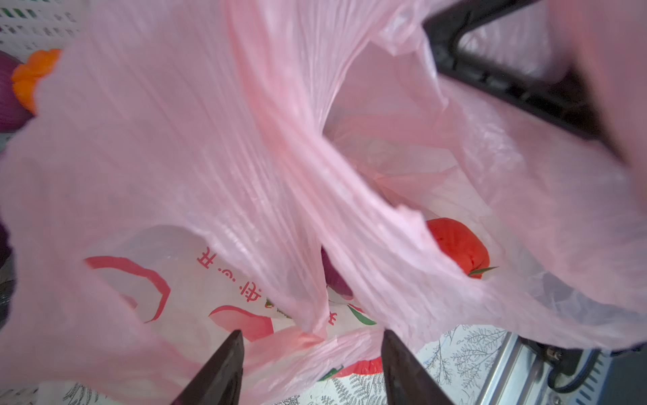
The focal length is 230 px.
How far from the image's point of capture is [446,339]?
0.277 m

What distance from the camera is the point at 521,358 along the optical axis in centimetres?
28.1

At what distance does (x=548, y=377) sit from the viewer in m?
0.273

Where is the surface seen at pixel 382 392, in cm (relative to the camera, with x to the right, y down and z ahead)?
(7.9, 19.3, 25.8)

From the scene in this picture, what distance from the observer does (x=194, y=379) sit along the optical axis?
66 millimetres

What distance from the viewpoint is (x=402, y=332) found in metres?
0.120

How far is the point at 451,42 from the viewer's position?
3.09 inches

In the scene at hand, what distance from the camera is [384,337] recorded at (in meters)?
0.081

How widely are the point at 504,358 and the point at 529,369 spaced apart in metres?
0.035

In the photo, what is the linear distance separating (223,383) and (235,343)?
1.1cm

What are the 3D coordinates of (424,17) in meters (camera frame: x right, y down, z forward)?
(0.037, -0.061, 0.076)

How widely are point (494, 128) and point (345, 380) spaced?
27.1 centimetres

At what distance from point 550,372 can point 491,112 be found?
0.366m

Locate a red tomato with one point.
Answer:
(455, 245)

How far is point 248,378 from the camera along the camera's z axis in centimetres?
14.9
